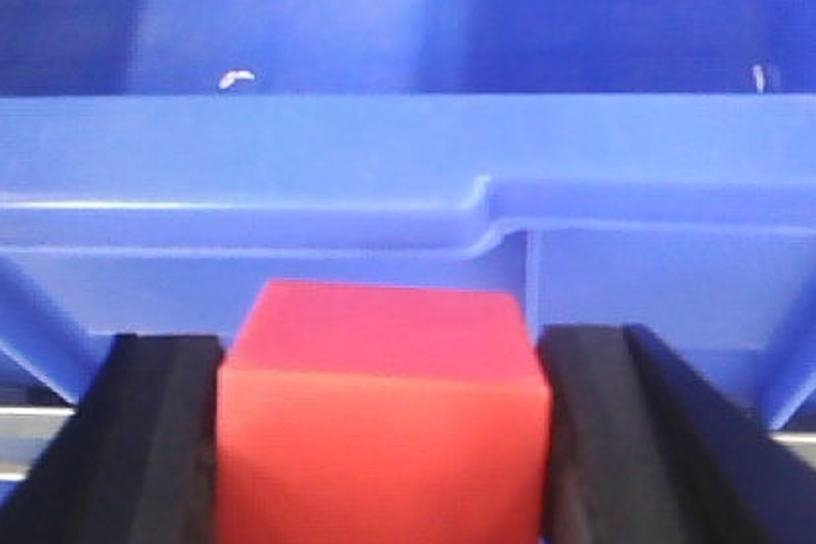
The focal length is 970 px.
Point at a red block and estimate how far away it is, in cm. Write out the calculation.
Position in the image: (379, 450)
Opposite edges: (217, 459), (546, 462)
Size in the image = sqrt((546 - 217)^2 + (462 - 459)^2) = 329 px
Actual size: about 3.3 cm
Distance = focal length * actual size / size in the image = 970 * 3.3 / 329 = 9.7 cm
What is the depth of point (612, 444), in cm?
9.1
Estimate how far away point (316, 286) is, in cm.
12.4
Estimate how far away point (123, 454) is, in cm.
8.8
